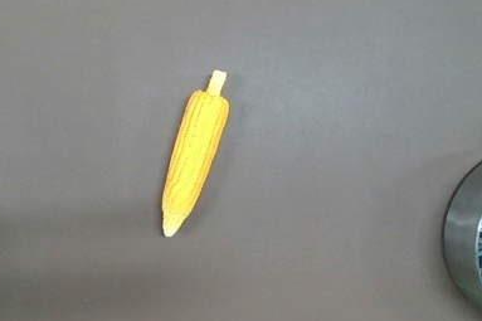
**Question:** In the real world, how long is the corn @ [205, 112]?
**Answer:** Probably 210 mm.

